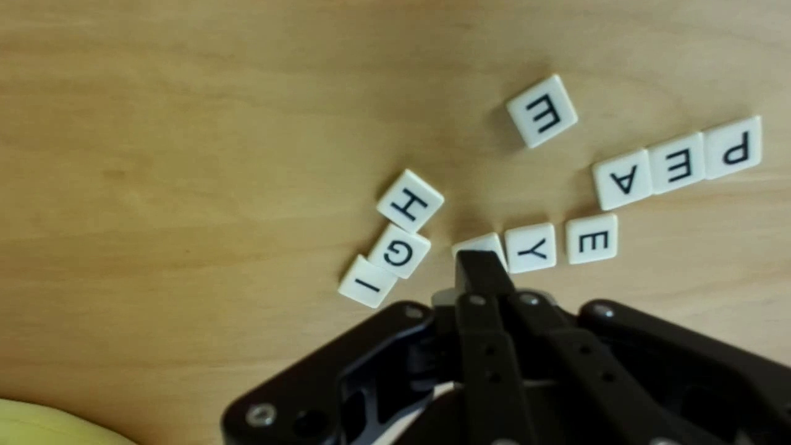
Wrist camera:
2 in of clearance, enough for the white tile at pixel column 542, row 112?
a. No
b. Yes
b. Yes
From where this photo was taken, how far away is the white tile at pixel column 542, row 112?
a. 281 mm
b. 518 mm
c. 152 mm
c. 152 mm
